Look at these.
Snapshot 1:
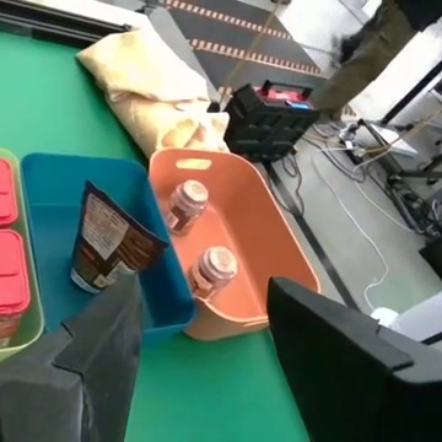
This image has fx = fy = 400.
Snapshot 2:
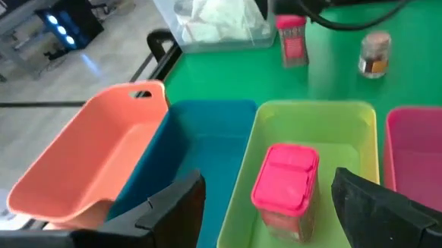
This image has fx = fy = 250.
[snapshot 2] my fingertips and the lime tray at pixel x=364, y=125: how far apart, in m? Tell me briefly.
The separation between the fingertips and the lime tray at pixel x=364, y=125 measures 0.232 m.
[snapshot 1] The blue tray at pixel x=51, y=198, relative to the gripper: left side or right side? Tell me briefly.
Relative to the gripper, the blue tray at pixel x=51, y=198 is on the left.
